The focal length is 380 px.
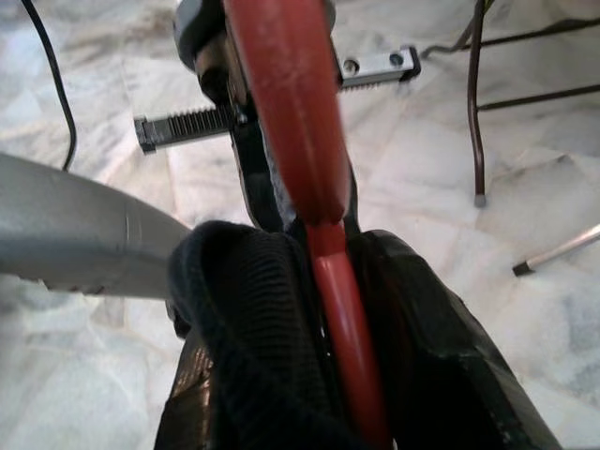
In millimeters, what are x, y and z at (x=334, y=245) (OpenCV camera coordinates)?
(7, 5, 76)

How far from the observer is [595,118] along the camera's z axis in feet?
3.363

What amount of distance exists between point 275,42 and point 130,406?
0.946m

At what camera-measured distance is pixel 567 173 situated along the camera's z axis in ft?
3.100

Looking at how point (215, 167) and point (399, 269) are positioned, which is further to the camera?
point (215, 167)

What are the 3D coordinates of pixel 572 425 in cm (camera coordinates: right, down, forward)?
(48.7, 36.8, 67.2)

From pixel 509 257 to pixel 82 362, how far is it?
40.05 inches

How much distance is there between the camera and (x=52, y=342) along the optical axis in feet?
2.985

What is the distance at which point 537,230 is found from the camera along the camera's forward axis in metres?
0.879

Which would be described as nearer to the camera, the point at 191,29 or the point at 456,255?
the point at 191,29

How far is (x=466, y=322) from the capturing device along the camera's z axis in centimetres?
6.4

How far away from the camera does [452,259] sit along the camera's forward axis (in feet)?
2.856

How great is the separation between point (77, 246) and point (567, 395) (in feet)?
2.763

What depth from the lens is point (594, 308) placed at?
774mm

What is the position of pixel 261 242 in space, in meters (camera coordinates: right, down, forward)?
(-0.007, 0.005, 0.073)

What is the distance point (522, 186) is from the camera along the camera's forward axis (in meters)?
0.946

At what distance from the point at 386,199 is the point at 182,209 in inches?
22.35

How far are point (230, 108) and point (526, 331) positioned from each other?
0.824 meters

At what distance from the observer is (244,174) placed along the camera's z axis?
0.183m

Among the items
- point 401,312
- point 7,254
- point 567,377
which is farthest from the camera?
point 567,377

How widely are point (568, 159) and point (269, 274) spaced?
3.773 feet

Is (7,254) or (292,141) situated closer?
(292,141)

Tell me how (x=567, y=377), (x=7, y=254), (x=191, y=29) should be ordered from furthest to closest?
(x=567, y=377) > (x=7, y=254) > (x=191, y=29)
